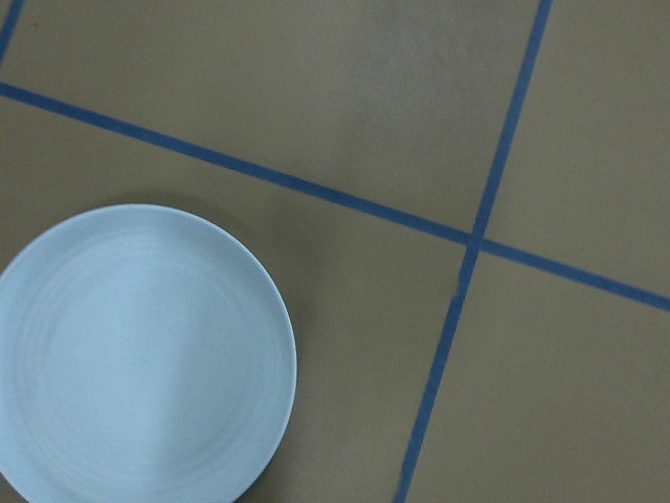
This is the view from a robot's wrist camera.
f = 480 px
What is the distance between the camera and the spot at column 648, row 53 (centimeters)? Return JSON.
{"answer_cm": 40.1}
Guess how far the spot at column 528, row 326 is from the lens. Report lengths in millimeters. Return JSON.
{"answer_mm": 380}
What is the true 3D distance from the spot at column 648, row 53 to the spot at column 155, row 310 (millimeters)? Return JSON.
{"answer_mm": 451}
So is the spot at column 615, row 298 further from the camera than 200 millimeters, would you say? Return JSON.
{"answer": true}
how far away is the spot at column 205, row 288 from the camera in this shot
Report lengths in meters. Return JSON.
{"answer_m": 0.369}
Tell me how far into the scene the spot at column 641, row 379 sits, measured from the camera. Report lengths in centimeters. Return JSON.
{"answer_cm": 38.0}
